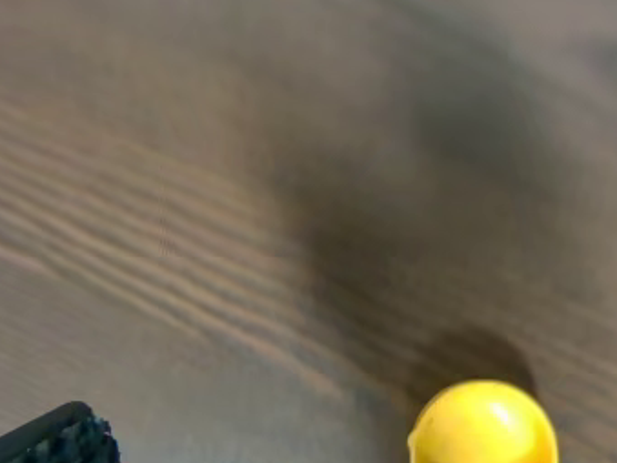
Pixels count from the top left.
<question>Need depth of pixel (x=244, y=301) from the camera. Report lengths in inches. Leave out the unit.</question>
<answer>11.9</answer>
<question>How long would a straight line from pixel (x=133, y=409) to pixel (x=244, y=301) be, in inches? Leave out the unit.</question>
<answer>2.7</answer>
<question>how far away is pixel (x=323, y=104) from pixel (x=374, y=172)
Report lengths in inches. Leave out the unit.</question>
<answer>2.0</answer>
